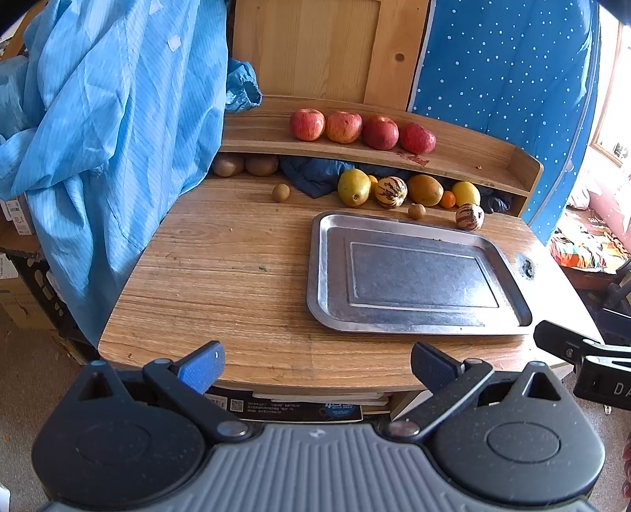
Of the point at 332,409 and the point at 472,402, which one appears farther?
the point at 332,409

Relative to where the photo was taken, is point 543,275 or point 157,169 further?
point 543,275

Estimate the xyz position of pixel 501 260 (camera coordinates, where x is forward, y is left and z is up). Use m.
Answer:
(0.395, -0.289, 0.019)

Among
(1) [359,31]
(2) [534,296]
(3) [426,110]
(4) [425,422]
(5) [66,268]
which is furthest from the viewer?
(3) [426,110]

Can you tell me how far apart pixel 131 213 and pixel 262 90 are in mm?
348

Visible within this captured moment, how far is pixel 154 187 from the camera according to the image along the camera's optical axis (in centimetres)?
33.6

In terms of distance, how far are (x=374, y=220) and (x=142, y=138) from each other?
344 mm

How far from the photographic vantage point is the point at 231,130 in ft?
1.615

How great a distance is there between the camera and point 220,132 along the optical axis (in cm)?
42.9

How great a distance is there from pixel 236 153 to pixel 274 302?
308mm

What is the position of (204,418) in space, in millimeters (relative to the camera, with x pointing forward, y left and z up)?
(61, 27, -35)

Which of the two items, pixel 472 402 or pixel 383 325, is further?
pixel 383 325

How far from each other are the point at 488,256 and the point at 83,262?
0.594m

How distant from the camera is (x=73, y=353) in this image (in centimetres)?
73.0

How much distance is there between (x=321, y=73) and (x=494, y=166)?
17.20 inches

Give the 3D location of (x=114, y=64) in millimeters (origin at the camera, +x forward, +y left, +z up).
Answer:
(187, 209, 215)

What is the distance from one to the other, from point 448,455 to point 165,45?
45.2 centimetres

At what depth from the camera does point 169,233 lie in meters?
0.366

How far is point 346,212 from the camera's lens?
1.384ft

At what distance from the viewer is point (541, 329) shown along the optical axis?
0.487 ft

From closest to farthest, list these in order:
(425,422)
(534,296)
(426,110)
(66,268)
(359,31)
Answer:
(425,422)
(66,268)
(534,296)
(359,31)
(426,110)

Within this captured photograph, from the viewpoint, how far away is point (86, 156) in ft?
0.743

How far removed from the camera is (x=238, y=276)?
1.069 ft
